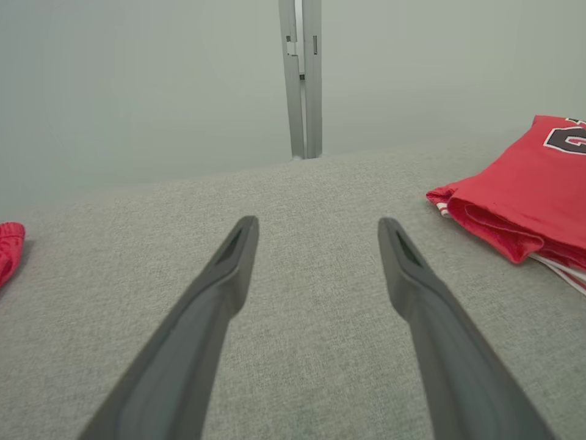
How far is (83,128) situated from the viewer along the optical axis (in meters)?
0.61

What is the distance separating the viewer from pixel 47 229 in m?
0.32

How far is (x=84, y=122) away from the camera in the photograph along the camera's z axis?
60.8 cm

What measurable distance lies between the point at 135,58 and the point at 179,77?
81 millimetres

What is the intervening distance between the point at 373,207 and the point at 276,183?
125 mm

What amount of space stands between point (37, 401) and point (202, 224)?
0.555 ft

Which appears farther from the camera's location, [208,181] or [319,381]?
[208,181]

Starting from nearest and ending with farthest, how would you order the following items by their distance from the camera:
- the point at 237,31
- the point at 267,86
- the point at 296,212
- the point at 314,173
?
the point at 296,212, the point at 314,173, the point at 237,31, the point at 267,86

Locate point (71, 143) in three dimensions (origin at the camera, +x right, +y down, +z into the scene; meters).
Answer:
(-0.463, -0.160, 0.626)

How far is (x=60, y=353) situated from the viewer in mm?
196

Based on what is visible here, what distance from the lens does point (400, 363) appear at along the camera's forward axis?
0.17 m

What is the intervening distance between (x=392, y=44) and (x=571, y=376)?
672 millimetres

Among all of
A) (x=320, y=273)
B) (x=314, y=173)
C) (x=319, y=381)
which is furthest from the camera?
(x=314, y=173)

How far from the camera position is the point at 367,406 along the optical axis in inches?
6.21

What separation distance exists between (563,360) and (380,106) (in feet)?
2.13

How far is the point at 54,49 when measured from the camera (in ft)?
1.74

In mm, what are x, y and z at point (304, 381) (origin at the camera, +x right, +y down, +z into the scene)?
(7, 91, 170)

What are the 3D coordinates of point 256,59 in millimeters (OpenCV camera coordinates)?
(-75, -332, 604)

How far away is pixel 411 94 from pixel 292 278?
0.66 metres

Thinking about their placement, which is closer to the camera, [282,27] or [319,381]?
[319,381]

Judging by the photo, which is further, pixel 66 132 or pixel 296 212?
pixel 66 132

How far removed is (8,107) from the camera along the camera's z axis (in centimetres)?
56.6

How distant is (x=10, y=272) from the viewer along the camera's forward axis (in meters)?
0.25
